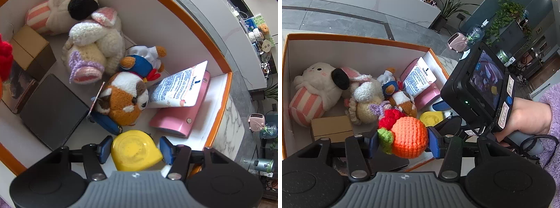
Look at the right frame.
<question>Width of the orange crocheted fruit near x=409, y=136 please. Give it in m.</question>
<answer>0.030 m.</answer>
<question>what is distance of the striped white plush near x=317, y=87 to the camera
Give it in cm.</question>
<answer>18.8 cm.</answer>
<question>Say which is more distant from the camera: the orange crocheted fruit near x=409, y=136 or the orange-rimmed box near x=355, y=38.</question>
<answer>The orange-rimmed box.</answer>
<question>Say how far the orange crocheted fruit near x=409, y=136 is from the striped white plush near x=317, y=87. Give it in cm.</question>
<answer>14.4 cm.</answer>
